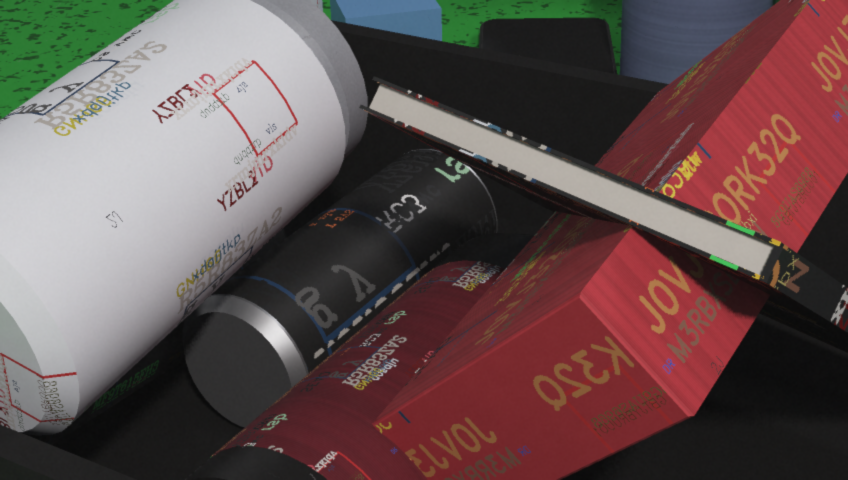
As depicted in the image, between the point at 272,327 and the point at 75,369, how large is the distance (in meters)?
0.095

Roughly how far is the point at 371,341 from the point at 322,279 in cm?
7.0

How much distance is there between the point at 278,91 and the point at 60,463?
134 mm

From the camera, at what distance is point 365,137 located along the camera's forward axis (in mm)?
640

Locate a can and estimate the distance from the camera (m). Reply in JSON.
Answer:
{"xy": [330, 280], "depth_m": 0.482}

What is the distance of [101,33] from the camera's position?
2.769 feet

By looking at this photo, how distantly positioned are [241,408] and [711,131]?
7.81 inches

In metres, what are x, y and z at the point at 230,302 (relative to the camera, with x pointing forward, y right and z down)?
(0.465, -0.063, 0.020)

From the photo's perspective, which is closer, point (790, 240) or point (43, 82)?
point (790, 240)

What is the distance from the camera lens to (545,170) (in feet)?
1.137

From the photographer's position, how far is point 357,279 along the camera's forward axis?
489mm

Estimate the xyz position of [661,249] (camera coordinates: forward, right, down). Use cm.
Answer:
(33.2, 5.5, 0.2)

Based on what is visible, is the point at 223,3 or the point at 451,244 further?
the point at 451,244

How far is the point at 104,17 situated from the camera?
0.868 m

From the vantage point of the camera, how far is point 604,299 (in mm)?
316

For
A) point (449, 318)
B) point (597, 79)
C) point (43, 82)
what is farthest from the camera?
point (43, 82)

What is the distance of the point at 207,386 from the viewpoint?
48.6cm

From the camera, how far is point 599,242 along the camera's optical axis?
1.134ft
